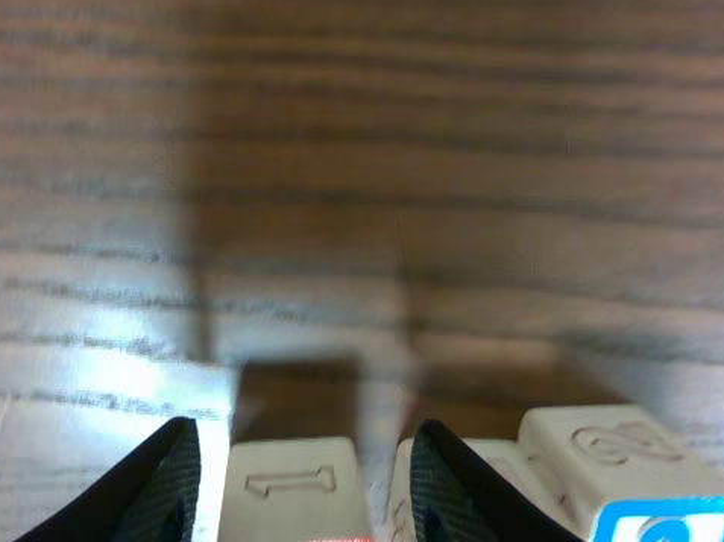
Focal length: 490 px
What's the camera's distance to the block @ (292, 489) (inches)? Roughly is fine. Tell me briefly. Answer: 4 inches.
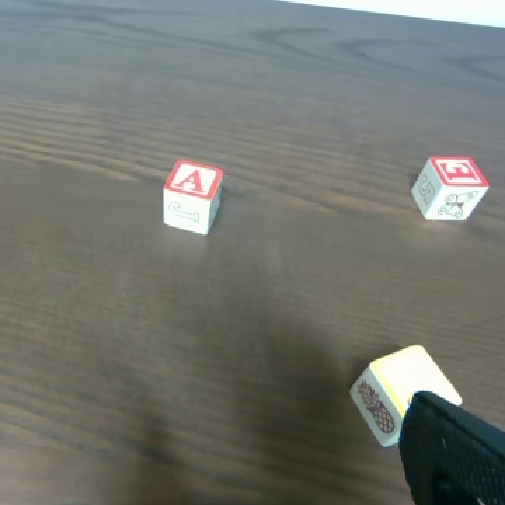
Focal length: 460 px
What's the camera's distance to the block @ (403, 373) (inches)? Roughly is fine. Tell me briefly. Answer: 8 inches.
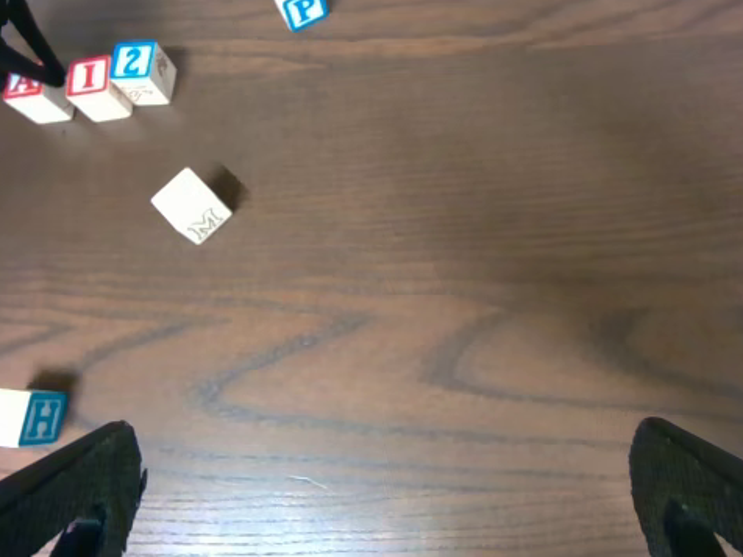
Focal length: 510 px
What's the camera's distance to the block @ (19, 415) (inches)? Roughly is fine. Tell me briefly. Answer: 11 inches.
